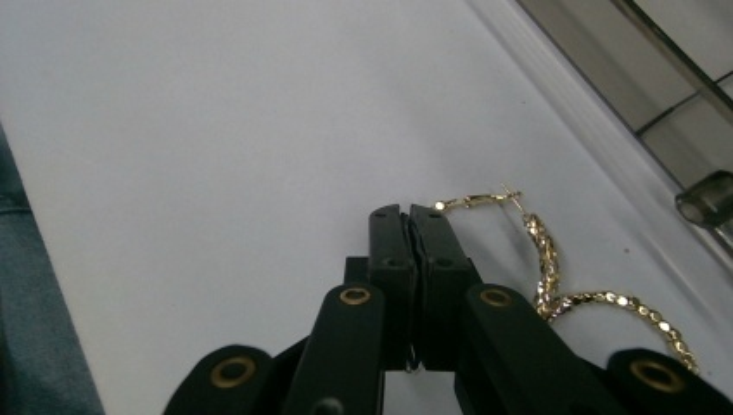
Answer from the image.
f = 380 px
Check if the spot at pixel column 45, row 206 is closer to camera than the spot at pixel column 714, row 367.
No.
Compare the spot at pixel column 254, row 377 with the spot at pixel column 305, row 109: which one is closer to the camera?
spot at pixel column 254, row 377
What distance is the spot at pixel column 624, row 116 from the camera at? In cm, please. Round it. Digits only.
11
